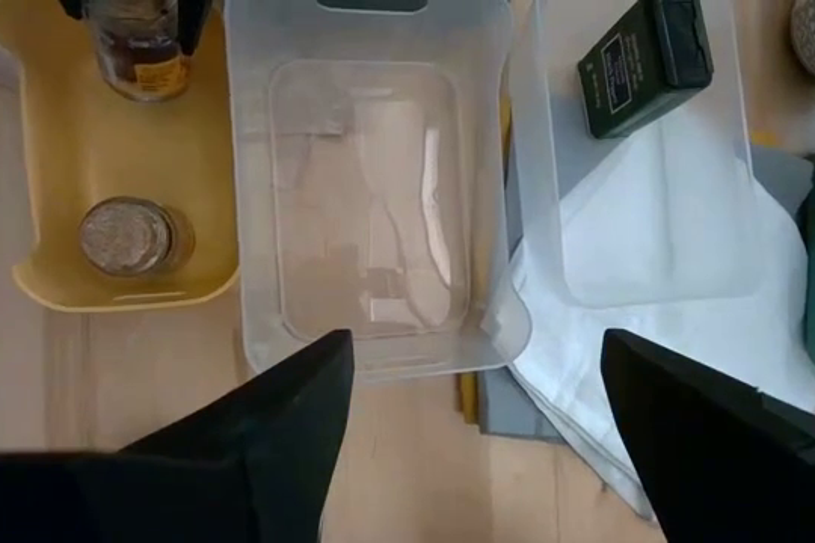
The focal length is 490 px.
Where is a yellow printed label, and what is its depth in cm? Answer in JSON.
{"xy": [160, 77], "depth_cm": 23.8}
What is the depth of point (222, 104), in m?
0.292
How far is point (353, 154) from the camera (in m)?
0.313
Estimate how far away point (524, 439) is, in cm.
33.1
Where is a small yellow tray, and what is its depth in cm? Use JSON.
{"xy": [113, 145], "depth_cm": 28.0}
